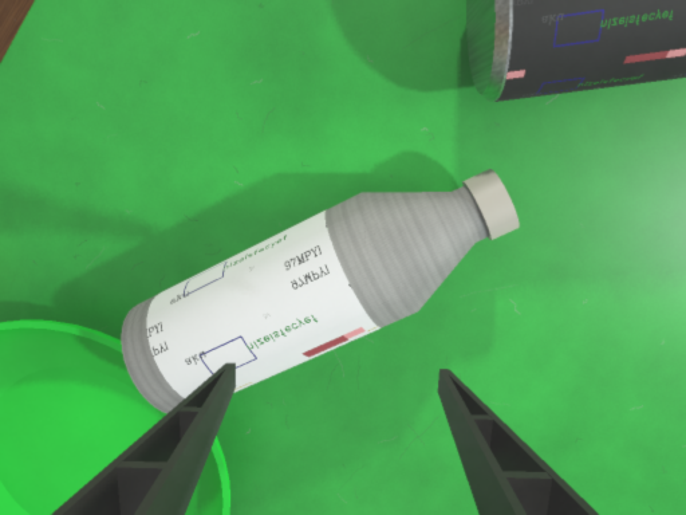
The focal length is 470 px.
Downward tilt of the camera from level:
75°
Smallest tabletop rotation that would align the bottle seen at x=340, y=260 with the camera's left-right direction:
27°
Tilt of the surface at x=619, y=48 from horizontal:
40°
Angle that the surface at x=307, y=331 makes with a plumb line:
70°
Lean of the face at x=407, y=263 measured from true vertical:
64°
